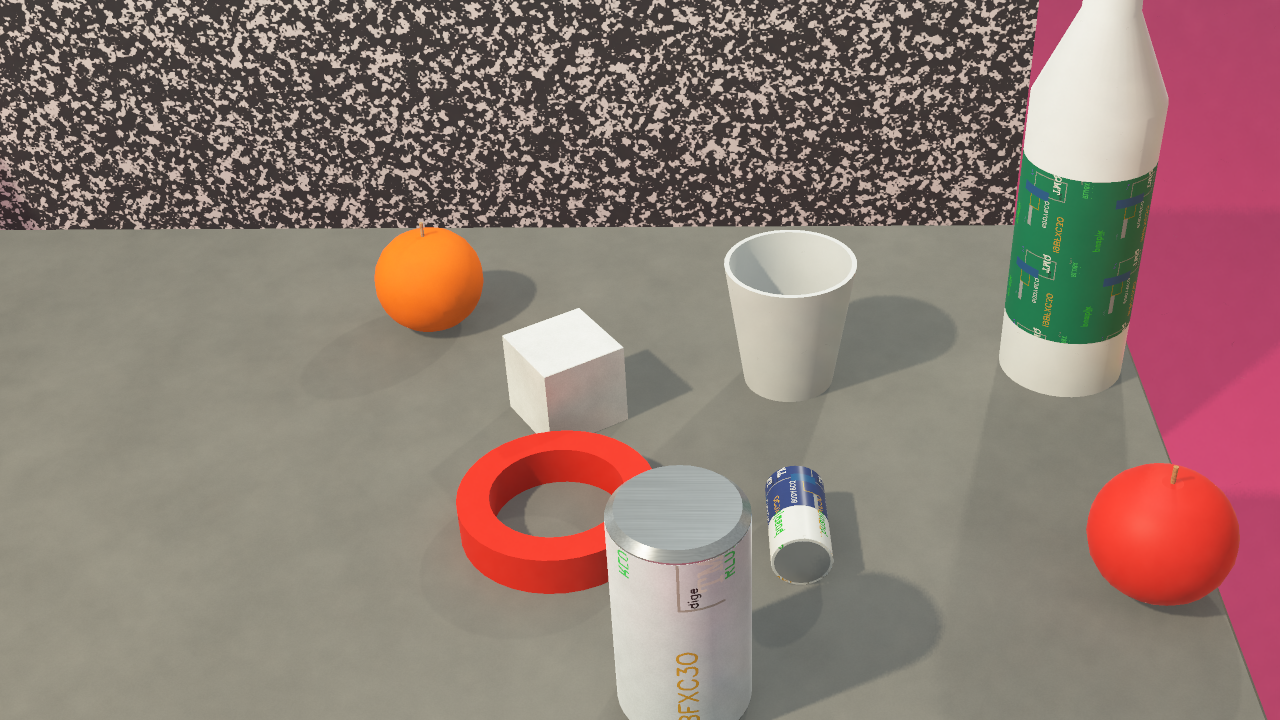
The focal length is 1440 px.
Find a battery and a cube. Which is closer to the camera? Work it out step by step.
Battery: at (798, 525), depth ≈ 75.8 cm
Cube: at (566, 375), depth ≈ 85.1 cm
Comparison: 75.8 < 85.1
Closer to the camera: battery
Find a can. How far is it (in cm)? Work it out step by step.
Pixel: (681, 594)
Opposite edges: (610, 592), (751, 592)
Span in pixels = 751 - 610 = 141 px
Physical span ≈ 6.3 cm
Depth = focal length × physical span / span in pixels = 1440 × 6.3 / 141 = 64.3 cm
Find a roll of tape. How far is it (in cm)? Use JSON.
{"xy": [528, 471], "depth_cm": 83.7}
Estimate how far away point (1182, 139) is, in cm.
263.2
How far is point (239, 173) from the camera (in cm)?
145.3
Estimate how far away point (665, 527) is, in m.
0.63
